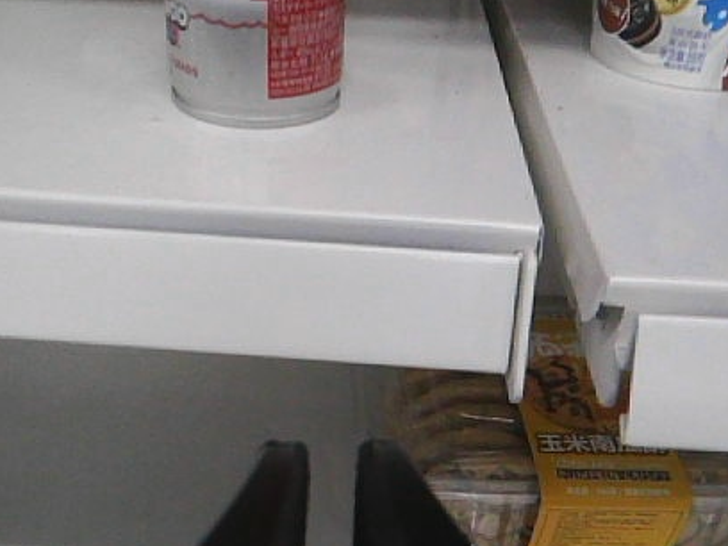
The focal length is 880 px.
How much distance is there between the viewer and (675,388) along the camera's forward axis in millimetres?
191

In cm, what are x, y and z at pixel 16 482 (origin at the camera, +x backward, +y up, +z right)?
(-53.2, -12.8, -21.1)

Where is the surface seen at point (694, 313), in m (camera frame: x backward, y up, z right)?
(-0.191, -0.009, 0.070)

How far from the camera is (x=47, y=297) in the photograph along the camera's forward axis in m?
0.214

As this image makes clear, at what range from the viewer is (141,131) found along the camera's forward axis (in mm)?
250

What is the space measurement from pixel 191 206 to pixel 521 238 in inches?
3.15

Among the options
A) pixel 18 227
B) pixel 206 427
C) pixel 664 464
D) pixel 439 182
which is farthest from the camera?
pixel 206 427

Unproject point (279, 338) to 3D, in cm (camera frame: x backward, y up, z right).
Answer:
(-21.6, -1.6, -2.1)

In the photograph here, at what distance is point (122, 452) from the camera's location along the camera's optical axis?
559 mm

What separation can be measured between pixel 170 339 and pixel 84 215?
0.037 meters

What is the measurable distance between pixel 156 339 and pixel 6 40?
0.519 feet

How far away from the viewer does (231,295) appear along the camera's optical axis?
0.213 meters

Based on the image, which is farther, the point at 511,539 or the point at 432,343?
the point at 511,539

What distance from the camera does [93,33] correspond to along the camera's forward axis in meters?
0.324

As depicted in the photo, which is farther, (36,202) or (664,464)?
(664,464)

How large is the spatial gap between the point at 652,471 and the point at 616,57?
0.730 feet

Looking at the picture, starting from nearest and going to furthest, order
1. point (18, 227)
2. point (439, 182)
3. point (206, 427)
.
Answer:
point (18, 227) < point (439, 182) < point (206, 427)

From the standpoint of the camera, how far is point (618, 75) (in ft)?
1.005

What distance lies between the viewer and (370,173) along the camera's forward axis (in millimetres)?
234

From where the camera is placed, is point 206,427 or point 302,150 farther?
point 206,427

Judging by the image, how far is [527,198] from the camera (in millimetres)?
225

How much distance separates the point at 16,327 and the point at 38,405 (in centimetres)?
40.6

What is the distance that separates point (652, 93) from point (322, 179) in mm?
127
